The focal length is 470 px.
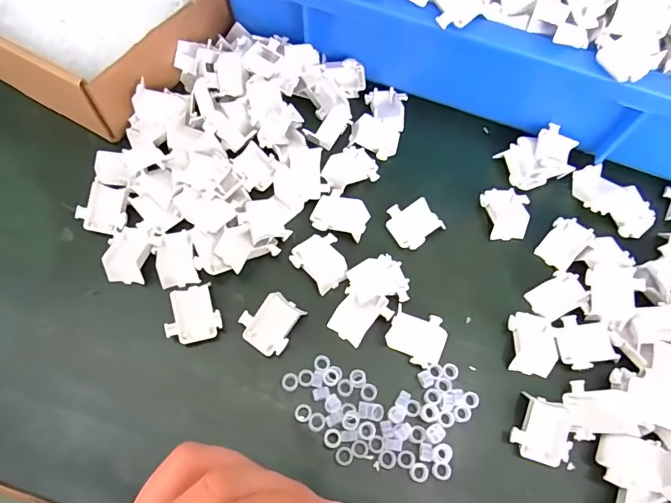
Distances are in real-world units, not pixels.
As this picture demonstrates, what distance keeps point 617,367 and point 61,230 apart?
0.333 metres

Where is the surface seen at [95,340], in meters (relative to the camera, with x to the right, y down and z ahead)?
(-0.133, 0.049, 0.258)

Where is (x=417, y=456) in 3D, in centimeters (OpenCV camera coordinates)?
(4.2, 10.4, 23.8)

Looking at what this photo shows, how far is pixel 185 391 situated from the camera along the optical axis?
9.74 inches

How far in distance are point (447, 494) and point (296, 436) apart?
0.080 meters

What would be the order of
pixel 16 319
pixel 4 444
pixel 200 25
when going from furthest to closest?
pixel 200 25 → pixel 16 319 → pixel 4 444

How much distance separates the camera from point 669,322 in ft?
0.827

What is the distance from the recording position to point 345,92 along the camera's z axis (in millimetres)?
335

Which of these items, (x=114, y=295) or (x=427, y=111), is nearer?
(x=114, y=295)

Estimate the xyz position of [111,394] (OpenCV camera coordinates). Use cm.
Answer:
(-11.9, 7.6, 24.7)

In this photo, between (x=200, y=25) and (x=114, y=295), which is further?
(x=200, y=25)

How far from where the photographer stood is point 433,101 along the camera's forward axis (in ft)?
1.099

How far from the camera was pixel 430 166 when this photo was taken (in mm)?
316

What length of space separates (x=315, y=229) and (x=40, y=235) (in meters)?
0.165

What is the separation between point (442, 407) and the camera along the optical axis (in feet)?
0.816

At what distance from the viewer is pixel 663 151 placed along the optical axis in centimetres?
29.6

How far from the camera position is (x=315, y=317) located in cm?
27.0

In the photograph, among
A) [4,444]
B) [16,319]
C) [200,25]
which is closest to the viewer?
[4,444]

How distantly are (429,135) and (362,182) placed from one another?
63 mm

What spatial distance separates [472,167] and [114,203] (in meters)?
0.232

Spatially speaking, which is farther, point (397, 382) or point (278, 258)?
point (278, 258)

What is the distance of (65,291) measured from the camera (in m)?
0.269

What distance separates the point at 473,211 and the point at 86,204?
9.50 inches
